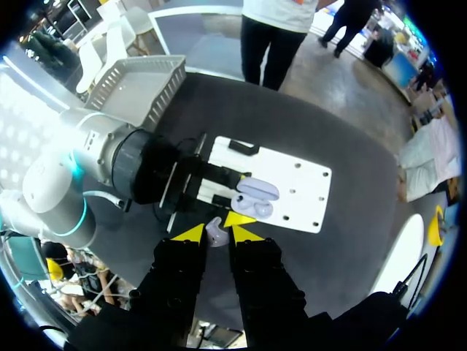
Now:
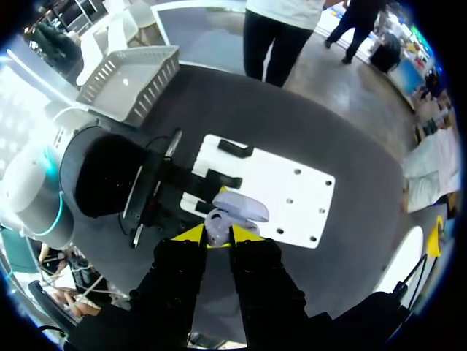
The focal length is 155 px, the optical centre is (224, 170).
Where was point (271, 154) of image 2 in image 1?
[274, 151]
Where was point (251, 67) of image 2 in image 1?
[249, 71]
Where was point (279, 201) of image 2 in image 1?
[283, 191]
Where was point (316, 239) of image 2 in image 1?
[318, 224]
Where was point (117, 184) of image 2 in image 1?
[160, 175]
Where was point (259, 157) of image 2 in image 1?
[264, 154]
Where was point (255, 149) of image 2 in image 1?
[261, 147]
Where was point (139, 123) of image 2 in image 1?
[152, 129]
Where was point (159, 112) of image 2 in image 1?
[170, 118]
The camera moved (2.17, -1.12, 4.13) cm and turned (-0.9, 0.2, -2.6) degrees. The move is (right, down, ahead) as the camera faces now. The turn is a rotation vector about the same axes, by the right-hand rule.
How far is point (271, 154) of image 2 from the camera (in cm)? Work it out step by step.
In image 1: (274, 151)
Lens distortion: small
Corrected for the turn = (274, 151) rotated by (0.9, -0.2, 2.6) degrees = (274, 151)
Disparity in x = 274 - 271 = 3 px, too small to triangulate
Estimated depth: about 29.2 cm
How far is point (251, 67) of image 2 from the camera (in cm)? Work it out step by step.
In image 1: (249, 71)
Lens distortion: too large to triangulate
Estimated depth: about 79.1 cm
